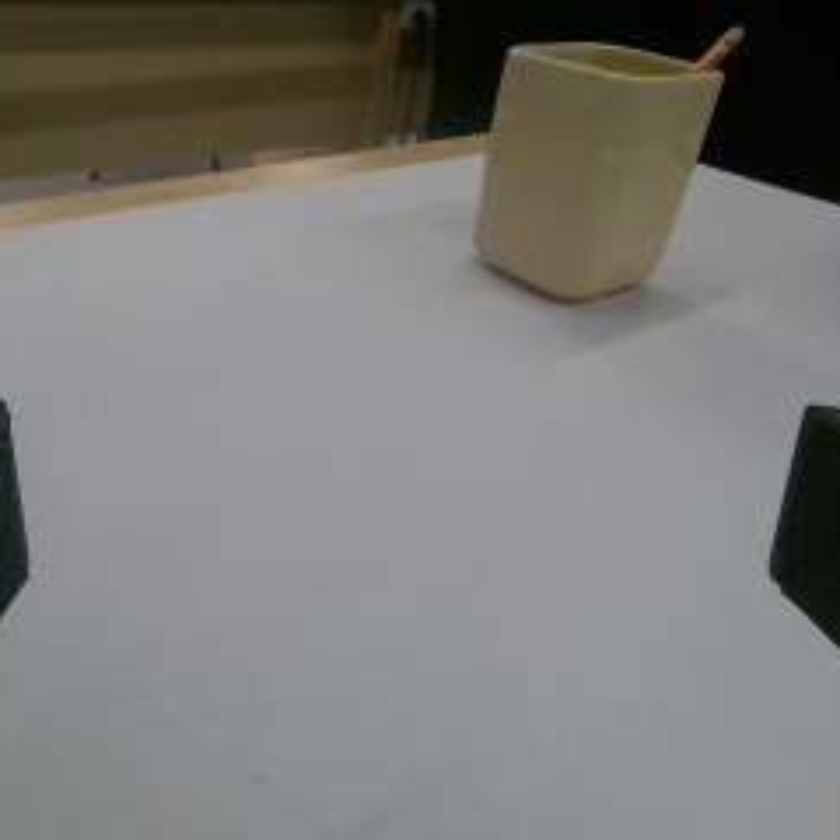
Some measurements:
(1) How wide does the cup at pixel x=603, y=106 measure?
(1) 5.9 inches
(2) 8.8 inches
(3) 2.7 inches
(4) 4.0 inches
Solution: 4
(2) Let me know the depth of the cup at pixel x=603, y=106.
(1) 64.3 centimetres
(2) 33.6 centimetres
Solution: 2
